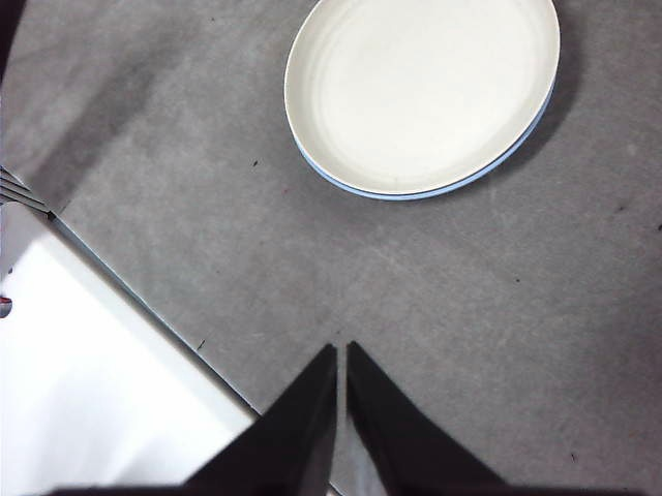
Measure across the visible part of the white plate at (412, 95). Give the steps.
Real size ≈ 19.6 cm
Edges: (286, 99), (547, 99)
Size in the image = 547 − 286 = 261 px
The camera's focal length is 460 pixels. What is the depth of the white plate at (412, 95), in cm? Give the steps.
Depth = focal length × real size / size in the image = 460 × 19.6 / 261 = 34.5 cm
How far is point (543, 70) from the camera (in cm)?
31.6
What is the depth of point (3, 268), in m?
0.46
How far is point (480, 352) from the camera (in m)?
0.30
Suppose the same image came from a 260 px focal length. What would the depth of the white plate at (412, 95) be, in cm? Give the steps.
Depth = focal length × real size / size in the image = 260 × 19.6 / 261 = 19.5 cm
